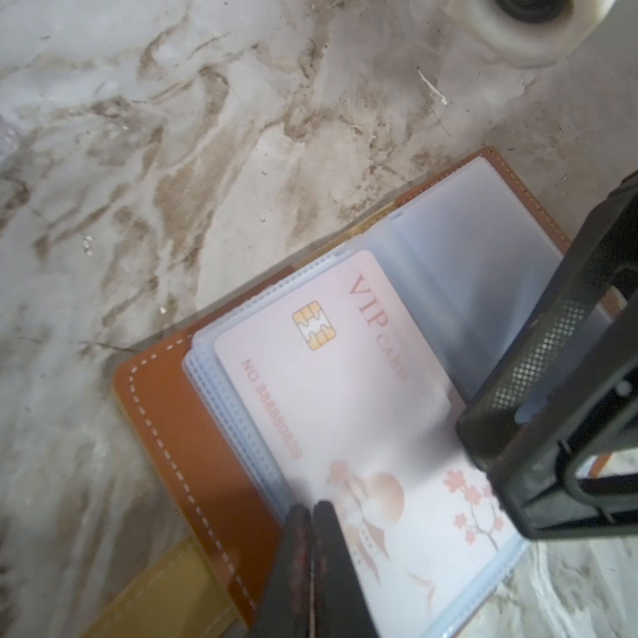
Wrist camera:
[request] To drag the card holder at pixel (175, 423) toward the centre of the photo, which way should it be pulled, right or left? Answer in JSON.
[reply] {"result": "right"}
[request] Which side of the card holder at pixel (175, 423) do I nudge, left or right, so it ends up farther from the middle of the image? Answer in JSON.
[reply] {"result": "right"}
